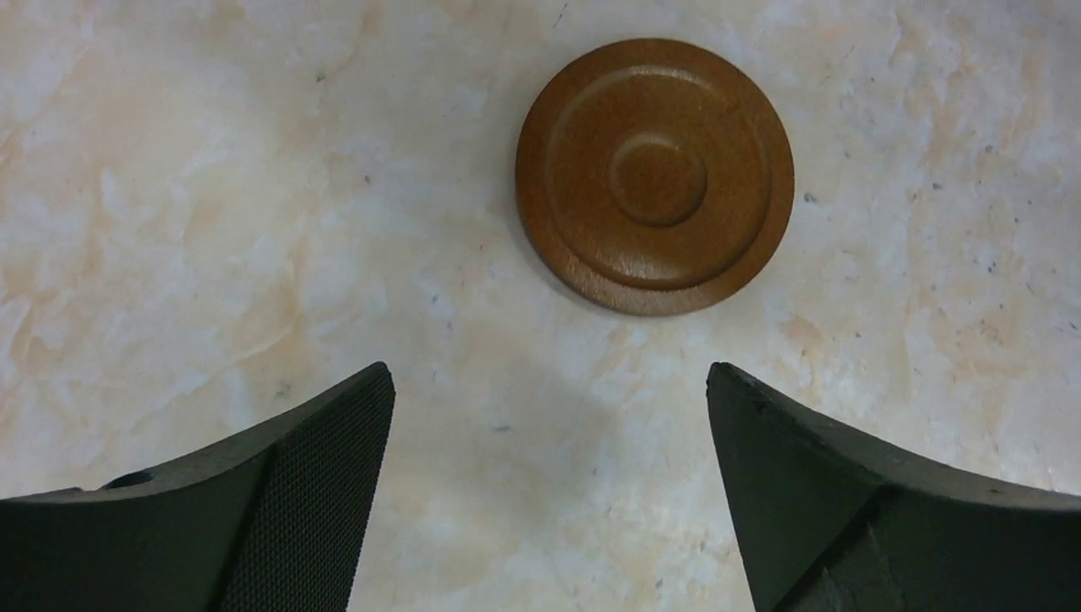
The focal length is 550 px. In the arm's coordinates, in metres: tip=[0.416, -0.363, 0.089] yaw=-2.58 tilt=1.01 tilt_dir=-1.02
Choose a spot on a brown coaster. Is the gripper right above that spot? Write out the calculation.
Brown coaster: at (654, 165)
Where the gripper would land: (545, 380)
Offset right in the picture ≈ 0.043 m
Offset up in the picture ≈ 0.083 m
Picture right, in the arm's axes = (cos(yaw), sin(yaw)) = (cos(-2.58), sin(-2.58)) = (-0.846, -0.533)
Picture up, in the arm's axes = (-sin(yaw), cos(yaw)) = (0.533, -0.846)
Move = offset right × picture right + offset up × picture up = 0.043 × (-0.846, -0.533) + 0.083 × (0.533, -0.846) = (0.008, -0.093) m
New position = tip + move = (0.416, -0.363) + (0.008, -0.093) = (0.424, -0.456) m
Distance to move = √(0.008² + (-0.093)²) = 0.093 m
Lined up (within 0.02 m)? 0.093 ≥ 0.02, so no
